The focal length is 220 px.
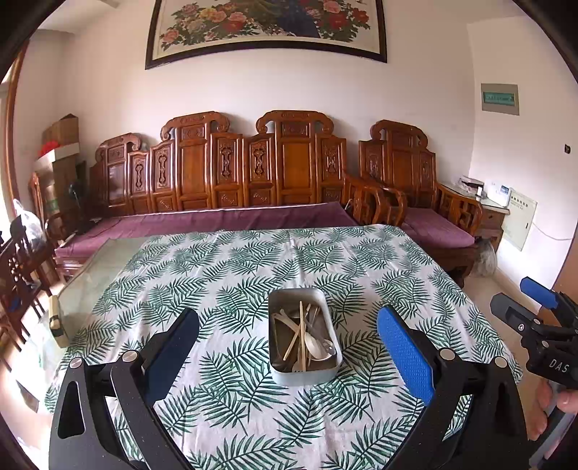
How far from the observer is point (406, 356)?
0.077 m

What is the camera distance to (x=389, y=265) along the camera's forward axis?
663 millimetres

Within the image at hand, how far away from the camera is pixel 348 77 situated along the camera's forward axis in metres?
1.213

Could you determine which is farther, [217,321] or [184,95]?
[184,95]

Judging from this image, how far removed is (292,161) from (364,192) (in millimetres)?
546

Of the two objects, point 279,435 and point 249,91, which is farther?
point 249,91

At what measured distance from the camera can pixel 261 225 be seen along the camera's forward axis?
3.888 feet

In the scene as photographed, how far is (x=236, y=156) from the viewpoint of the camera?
136.9 centimetres

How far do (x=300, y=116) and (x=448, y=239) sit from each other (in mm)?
1210

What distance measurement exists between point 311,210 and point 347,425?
47.97 inches

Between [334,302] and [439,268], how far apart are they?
427 millimetres

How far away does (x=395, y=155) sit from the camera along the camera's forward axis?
142.0 cm

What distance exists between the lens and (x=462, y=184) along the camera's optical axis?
1.461m

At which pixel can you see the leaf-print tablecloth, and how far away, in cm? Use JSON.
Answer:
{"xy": [253, 268], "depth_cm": 64.9}

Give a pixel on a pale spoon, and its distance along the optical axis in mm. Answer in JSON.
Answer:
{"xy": [314, 344], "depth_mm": 382}

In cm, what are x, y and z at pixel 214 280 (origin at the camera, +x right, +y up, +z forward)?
(-20.7, -9.5, 59.5)

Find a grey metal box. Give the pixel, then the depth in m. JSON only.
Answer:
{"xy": [303, 372], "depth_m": 0.310}

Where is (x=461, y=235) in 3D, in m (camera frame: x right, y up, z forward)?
(1.070, 0.066, 1.075)

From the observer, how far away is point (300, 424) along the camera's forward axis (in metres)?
0.269

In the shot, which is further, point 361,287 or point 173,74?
point 173,74
